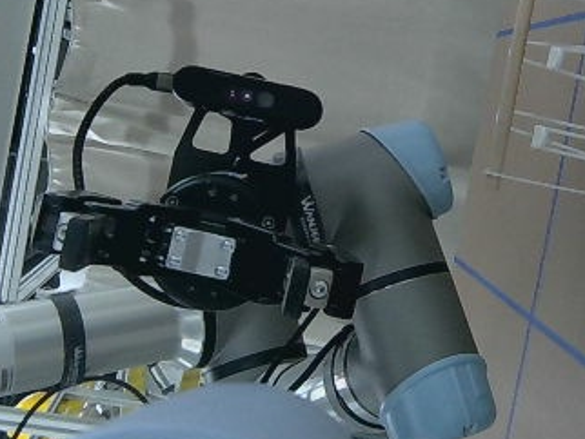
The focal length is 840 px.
Comparing the surface at column 549, row 289 and the surface at column 271, row 331, the smaller distance from the camera belongs to the surface at column 271, row 331.
Comparing the surface at column 153, row 133 and the surface at column 464, row 380, the smaller distance from the camera belongs to the surface at column 464, row 380.
The scene depth at the surface at column 384, row 383 is 0.53 m.
The range from the camera to the surface at column 84, row 369 is 0.66 m.
The scene depth at the surface at column 511, row 249 is 1.20 m.
